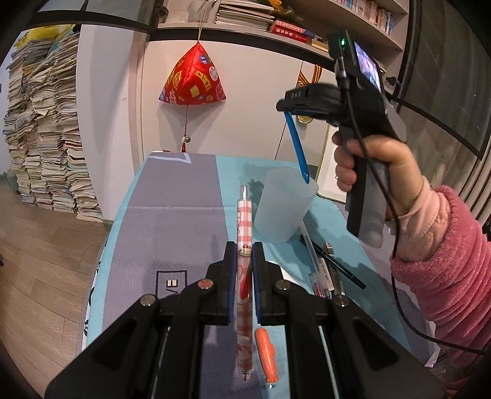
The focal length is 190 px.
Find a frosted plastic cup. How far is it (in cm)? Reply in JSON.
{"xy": [287, 197], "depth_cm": 23.0}
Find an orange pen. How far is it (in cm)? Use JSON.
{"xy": [266, 351], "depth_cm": 14.8}
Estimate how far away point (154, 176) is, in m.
0.35
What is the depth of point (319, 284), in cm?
23.0
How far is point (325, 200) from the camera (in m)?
0.41
